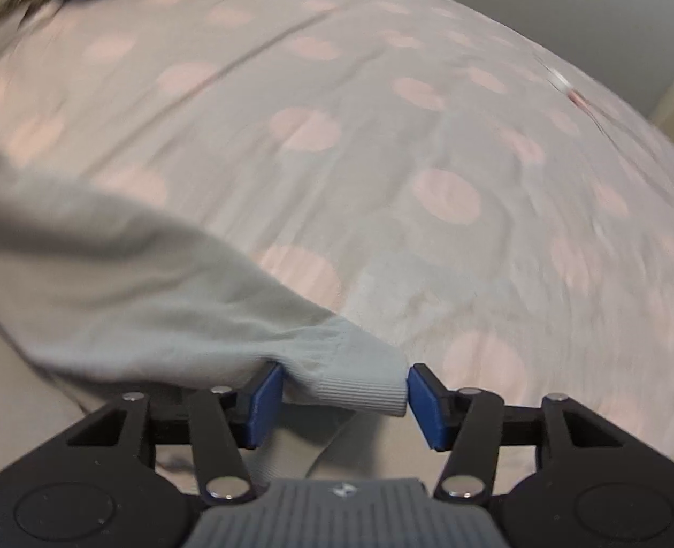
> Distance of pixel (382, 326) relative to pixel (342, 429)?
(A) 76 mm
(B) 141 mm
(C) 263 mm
A
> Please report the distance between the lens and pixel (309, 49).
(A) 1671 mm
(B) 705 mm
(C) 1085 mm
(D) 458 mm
D
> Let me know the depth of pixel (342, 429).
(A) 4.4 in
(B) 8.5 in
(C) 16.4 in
B
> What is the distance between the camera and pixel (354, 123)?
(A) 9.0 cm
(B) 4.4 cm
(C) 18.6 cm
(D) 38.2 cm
D
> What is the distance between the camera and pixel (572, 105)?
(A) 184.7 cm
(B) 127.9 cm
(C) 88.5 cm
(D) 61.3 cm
D
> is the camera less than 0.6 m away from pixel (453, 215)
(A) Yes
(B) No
A
